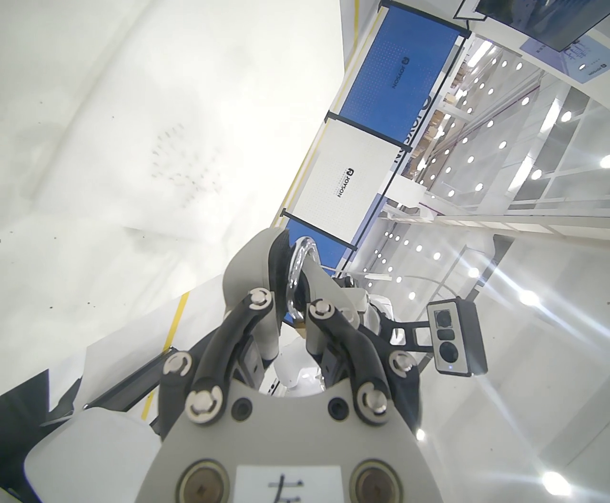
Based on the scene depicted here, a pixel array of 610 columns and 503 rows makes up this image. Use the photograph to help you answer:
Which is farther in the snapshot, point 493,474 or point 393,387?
point 493,474

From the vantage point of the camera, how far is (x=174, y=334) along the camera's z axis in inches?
81.33

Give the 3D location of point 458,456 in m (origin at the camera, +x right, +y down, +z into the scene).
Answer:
(4.328, 5.485, 5.613)

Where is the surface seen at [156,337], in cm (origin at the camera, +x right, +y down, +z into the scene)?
(-113.1, 68.7, 179.9)

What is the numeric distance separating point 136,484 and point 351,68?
12.146 feet

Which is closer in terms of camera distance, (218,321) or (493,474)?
(218,321)

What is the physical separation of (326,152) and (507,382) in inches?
292.83

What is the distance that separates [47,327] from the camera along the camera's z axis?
207 millimetres

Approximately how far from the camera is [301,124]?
50.8cm

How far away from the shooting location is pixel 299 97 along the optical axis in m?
0.427

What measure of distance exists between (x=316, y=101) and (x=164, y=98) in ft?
1.374

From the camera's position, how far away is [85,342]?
0.873 feet

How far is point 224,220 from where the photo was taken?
42.7 centimetres

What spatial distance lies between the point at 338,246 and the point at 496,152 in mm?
6601

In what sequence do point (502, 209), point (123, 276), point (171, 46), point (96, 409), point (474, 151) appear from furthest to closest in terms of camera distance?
point (474, 151)
point (502, 209)
point (96, 409)
point (123, 276)
point (171, 46)

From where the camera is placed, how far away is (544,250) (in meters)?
5.811

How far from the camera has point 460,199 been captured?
787.7 centimetres

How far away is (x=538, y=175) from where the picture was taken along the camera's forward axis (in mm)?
5311

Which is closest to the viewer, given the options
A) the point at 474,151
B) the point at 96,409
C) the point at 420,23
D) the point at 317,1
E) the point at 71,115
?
the point at 71,115

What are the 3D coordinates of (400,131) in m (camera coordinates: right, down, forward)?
(1.278, -1.486, 2.772)

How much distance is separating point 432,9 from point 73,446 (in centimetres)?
401.1

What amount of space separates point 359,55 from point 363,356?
3668mm

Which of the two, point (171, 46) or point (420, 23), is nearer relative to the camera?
point (171, 46)
